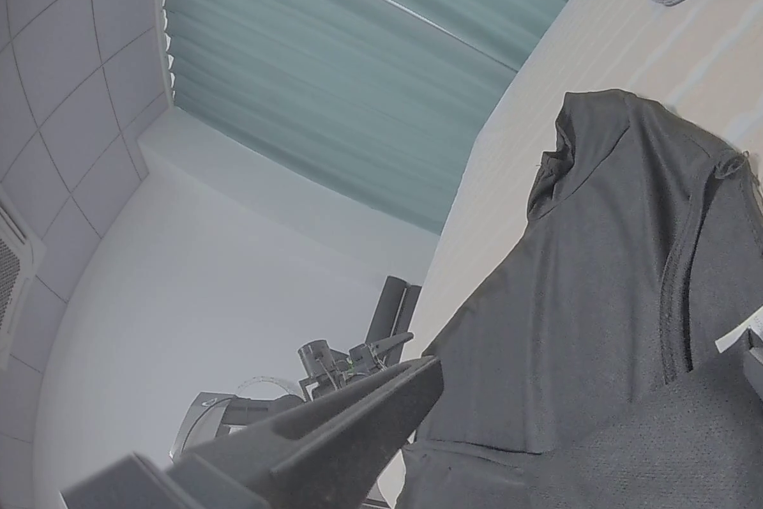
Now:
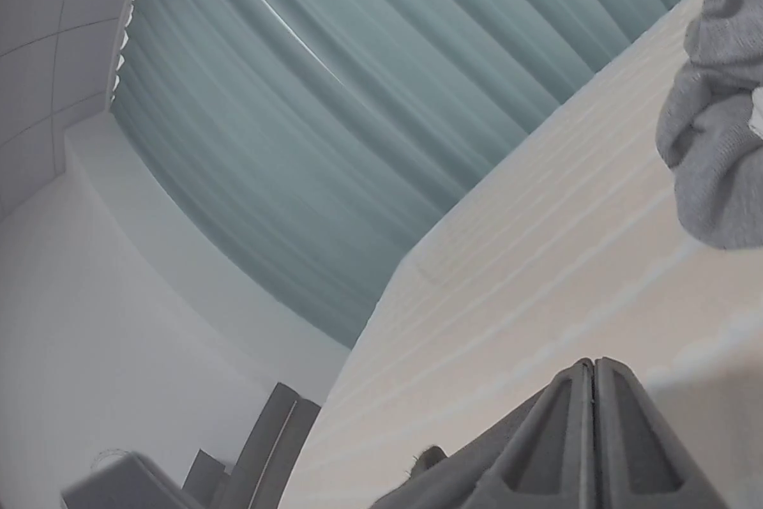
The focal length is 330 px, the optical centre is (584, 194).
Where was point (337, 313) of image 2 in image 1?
[427, 206]
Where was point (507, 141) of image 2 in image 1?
[547, 12]
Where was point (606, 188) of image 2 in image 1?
[619, 6]
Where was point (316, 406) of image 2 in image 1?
[420, 283]
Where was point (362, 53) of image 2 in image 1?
out of view
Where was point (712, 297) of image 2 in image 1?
[665, 28]
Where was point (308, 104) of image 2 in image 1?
[361, 27]
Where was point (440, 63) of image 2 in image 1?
out of view
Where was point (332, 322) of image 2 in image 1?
[424, 216]
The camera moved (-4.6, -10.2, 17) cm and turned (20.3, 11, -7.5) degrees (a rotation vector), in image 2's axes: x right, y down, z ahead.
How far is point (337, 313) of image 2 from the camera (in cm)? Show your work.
Match in image 1: (427, 206)
Lens distortion: too large to triangulate
Depth ~ 186.6 cm
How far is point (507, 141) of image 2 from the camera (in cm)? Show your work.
Match in image 1: (547, 12)
Lens distortion: too large to triangulate
Depth ~ 140.9 cm
